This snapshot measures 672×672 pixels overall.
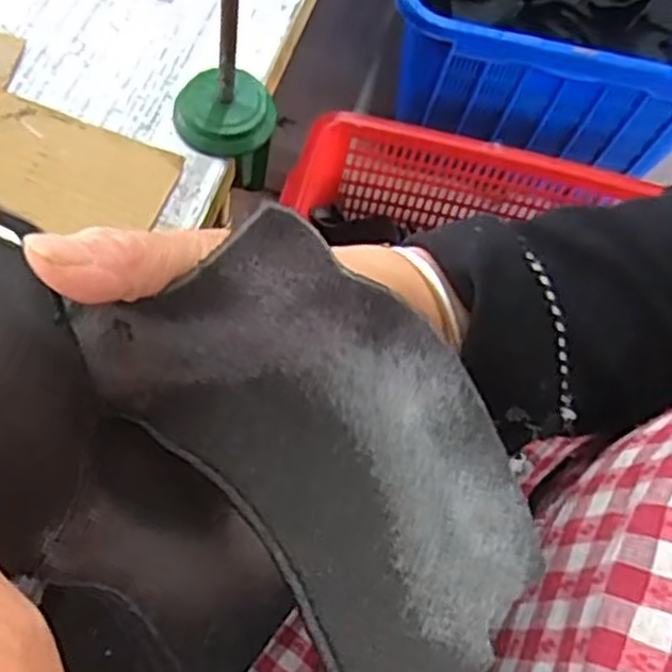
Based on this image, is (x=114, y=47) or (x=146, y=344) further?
(x=114, y=47)

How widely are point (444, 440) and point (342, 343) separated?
4.3cm

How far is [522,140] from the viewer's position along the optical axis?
49.08 inches

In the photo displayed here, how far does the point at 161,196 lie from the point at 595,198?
903 millimetres

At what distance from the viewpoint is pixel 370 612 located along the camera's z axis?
0.24 m

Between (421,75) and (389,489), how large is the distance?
1.02 meters

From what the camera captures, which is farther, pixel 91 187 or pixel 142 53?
pixel 142 53

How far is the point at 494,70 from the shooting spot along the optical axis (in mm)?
1117

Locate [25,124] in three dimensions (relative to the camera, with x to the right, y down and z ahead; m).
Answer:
(-0.188, -0.128, 0.452)

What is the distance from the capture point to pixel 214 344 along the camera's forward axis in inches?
10.05

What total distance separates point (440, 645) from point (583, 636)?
3.7cm

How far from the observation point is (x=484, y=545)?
0.24 metres

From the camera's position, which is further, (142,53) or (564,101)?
(564,101)

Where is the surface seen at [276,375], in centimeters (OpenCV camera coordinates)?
(-2.0, 1.2, 25.9)

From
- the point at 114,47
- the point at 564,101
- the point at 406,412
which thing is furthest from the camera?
the point at 564,101

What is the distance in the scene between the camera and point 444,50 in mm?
1107

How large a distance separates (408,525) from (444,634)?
31mm

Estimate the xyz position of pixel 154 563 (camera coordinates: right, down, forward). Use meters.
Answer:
(-0.067, 0.083, 0.292)

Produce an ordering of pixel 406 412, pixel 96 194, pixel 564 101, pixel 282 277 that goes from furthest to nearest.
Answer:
pixel 564 101 → pixel 96 194 → pixel 406 412 → pixel 282 277

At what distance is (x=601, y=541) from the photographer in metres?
0.24

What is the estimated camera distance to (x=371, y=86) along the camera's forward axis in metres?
1.51

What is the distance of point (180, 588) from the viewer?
0.994 feet

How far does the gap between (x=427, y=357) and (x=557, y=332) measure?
77 millimetres
